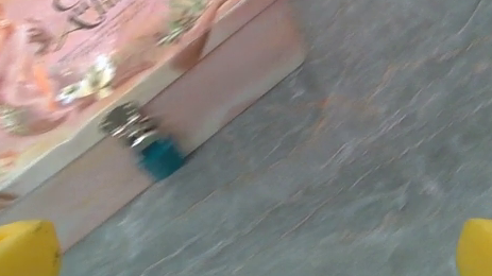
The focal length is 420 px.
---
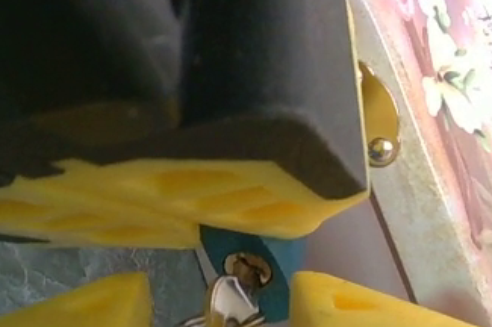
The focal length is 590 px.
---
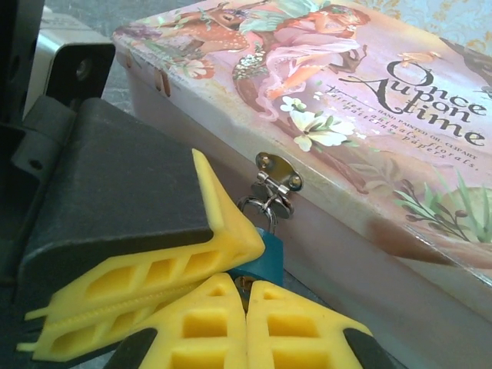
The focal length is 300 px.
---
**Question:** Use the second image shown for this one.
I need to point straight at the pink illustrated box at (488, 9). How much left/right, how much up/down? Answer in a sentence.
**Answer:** Depth aside, aligning with the pink illustrated box at (488, 9) needs a move of 7.0 centimetres right and 2.0 centimetres up.

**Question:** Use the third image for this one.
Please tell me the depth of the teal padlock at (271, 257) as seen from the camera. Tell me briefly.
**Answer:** The teal padlock at (271, 257) sits 10.0 centimetres from the camera.

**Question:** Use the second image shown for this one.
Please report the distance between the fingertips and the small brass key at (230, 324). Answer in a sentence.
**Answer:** The small brass key at (230, 324) lies roughly 0.4 centimetres from the fingertips.

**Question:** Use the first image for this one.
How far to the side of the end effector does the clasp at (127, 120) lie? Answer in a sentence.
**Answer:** The lateral offset of the clasp at (127, 120) from the gripper fingertips is 7.0 centimetres left.

